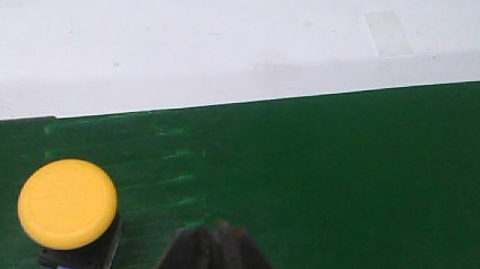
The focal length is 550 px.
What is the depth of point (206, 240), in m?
0.11
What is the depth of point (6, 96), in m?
0.40
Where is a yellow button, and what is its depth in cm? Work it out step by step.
Location: (68, 199)
Edges: (18, 204), (117, 204)
Apparent size = 117 - 18 = 99 px
Real size: about 3.9 cm
Distance = focal length * real size / apparent size = 550 * 3.9 / 99 = 21.7 cm
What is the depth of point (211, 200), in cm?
30.6
